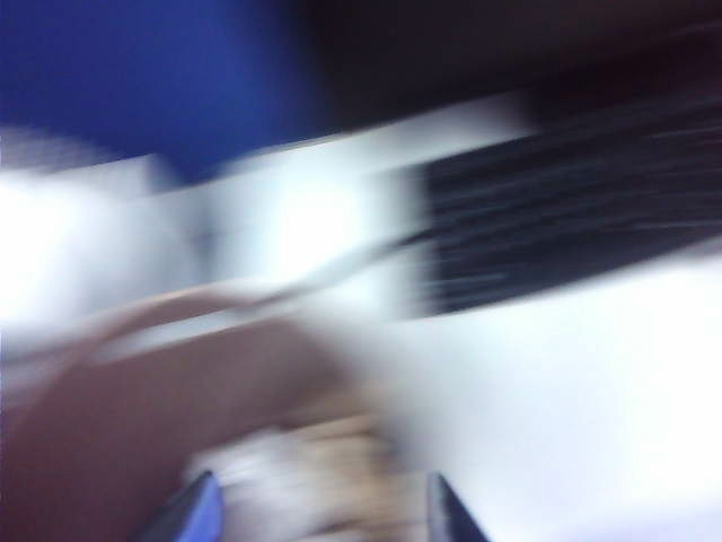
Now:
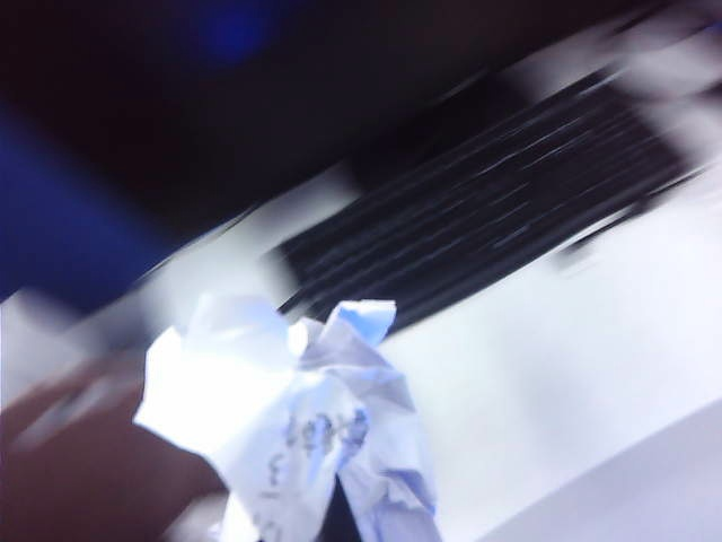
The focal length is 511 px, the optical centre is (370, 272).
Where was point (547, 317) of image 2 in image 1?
[645, 325]
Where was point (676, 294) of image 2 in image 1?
out of view
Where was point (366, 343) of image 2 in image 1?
moved
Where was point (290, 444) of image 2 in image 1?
moved
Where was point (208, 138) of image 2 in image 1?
[346, 31]
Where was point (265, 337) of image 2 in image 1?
moved
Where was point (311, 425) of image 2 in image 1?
moved
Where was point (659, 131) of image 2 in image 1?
out of view
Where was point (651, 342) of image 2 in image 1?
out of view
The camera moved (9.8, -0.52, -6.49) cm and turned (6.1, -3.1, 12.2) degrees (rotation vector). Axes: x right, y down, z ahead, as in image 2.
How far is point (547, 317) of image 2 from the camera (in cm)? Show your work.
Match in image 1: (645, 325)
Lens distortion: small
Without the rotation = (645, 325) rotated by (-6.1, 3.1, -12.2) degrees = (696, 318)
Parallax in x = 696 - 547 = 149 px
Pixels from centre = 696 - 370 = 326 px
Depth = (focal length × move right - pixels from centre × move ahead) / parallax = (511 × 9.8 - 326 × (-6.49)) / 149 = (5007.8 - (-2115.74)) / 149 = 7123.54 / 149 = 47.8 cm
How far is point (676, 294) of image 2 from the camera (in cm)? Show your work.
Match in image 1: out of view, so can't triangulate
Depth ≈ 46.2 cm
